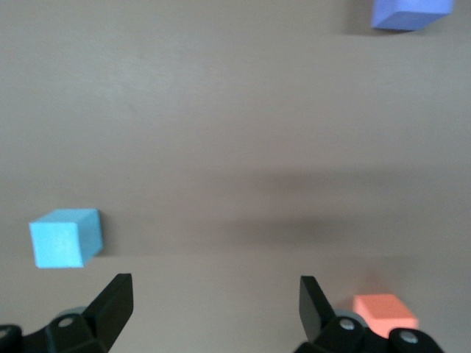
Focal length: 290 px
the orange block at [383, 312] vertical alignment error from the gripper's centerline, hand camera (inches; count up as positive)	-6.4
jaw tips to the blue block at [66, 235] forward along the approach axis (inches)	7.6
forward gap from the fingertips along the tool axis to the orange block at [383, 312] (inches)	8.8
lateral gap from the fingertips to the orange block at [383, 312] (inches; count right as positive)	8.8
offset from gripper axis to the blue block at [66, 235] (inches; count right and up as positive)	[-8.0, -1.4]
